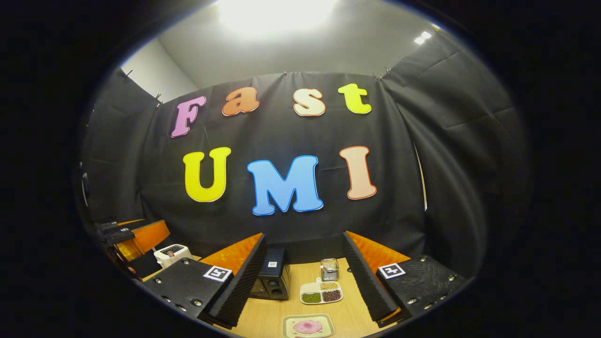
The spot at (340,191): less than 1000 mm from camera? Yes.
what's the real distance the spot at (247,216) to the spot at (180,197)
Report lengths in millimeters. 444 mm
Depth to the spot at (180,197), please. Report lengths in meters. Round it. Maybe 0.65 m.
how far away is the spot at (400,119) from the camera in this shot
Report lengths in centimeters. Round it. The depth is 77 cm.
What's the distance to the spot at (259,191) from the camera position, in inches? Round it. Looks like 28 in.
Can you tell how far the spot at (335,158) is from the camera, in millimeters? Somewhere near 753 mm.
